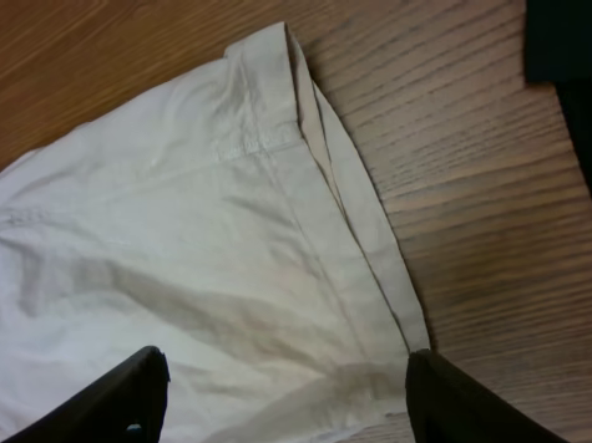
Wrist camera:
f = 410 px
**Is the cloth at [182, 234] within a radius of 4 in around the gripper fingertips?
(A) Yes
(B) No**
(B)

